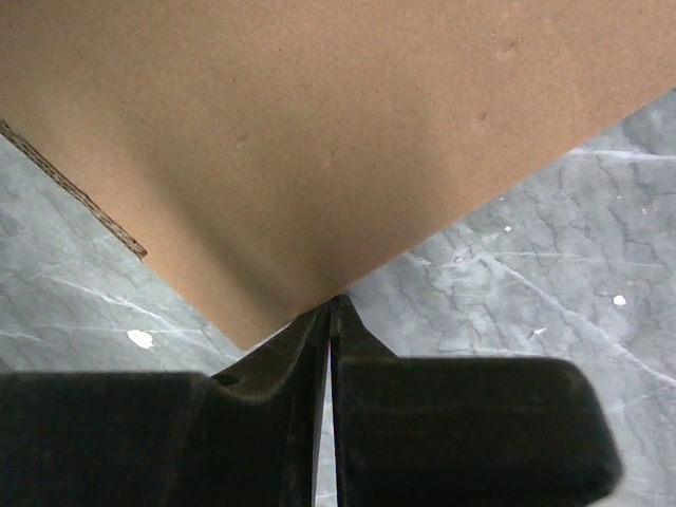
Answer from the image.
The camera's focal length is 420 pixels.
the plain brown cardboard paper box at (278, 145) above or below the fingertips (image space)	Above.
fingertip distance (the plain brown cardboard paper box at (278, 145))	6 cm.
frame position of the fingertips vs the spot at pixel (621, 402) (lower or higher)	Higher.
